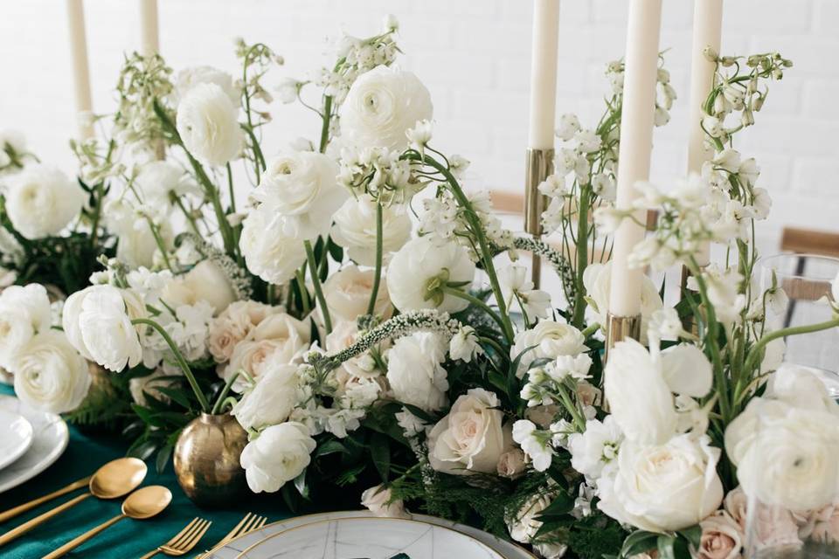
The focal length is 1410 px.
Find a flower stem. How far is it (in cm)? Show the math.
Pixel: (377, 260)
Edge pixels: (371, 314), (380, 202)
Size in pixels = sqrt((380 - 371)**2 + (314 - 202)**2) = 112 px
Actual size ~ 9.8 cm
Depth = focal length * actual size / size in pixels = 1410 * 9.8 / 112 = 123.4 cm
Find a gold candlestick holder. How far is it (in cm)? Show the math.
Pixel: (537, 198)
Edge pixels: (535, 287), (538, 149)
Size in pixels = sqrt((538 - 535)**2 + (287 - 149)**2) = 138 px
Actual size ~ 12.0 cm
Depth = focal length * actual size / size in pixels = 1410 * 12.0 / 138 = 122.6 cm
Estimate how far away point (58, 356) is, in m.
1.292
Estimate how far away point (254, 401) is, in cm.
113.9
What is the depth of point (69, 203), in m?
1.477
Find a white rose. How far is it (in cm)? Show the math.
Pixel: (663, 485)
Edge pixels: (599, 502), (716, 471)
Size in pixels = sqrt((716 - 599)**2 + (502 - 471)**2) = 121 px
Actual size ~ 8.3 cm
Depth = focal length * actual size / size in pixels = 1410 * 8.3 / 121 = 96.7 cm
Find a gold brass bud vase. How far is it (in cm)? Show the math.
Pixel: (211, 459)
Edge pixels: (209, 507), (212, 415)
Size in pixels = sqrt((212 - 209)**2 + (507 - 415)**2) = 92 px
Actual size ~ 7.8 cm
Depth = focal length * actual size / size in pixels = 1410 * 7.8 / 92 = 119.5 cm
